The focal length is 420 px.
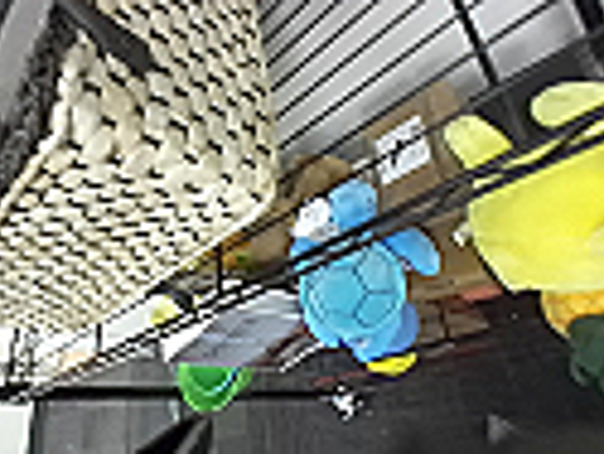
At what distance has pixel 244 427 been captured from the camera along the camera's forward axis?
1602 millimetres

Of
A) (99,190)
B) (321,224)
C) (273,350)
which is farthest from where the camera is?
(273,350)

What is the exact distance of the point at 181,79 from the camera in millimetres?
298

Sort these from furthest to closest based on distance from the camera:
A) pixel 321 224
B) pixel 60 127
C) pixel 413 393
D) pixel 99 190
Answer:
pixel 413 393
pixel 321 224
pixel 99 190
pixel 60 127

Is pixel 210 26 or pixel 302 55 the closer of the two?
pixel 210 26

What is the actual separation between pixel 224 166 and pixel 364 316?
37.1cm

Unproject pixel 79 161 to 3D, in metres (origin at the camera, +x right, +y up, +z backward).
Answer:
(-0.134, 0.039, -0.247)

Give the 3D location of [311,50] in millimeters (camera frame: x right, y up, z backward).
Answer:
(13, 249, -597)

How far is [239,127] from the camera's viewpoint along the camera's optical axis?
319 millimetres

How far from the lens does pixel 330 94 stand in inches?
27.18

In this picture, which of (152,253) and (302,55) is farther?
(302,55)

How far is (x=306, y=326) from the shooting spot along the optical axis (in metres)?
0.711

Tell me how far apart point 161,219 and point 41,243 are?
9.2cm

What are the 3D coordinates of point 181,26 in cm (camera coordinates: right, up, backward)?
(-9.5, 15.8, -32.8)

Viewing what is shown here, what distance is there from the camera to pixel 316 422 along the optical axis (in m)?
1.394

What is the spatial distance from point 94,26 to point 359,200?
396 mm

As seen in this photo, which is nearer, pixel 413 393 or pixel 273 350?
pixel 273 350

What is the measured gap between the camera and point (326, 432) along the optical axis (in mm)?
1358

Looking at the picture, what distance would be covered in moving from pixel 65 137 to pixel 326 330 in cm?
49.7

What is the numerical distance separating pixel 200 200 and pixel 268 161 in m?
0.062

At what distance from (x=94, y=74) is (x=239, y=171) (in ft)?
0.361

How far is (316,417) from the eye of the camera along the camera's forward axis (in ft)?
4.587

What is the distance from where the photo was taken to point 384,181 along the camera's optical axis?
0.607 meters
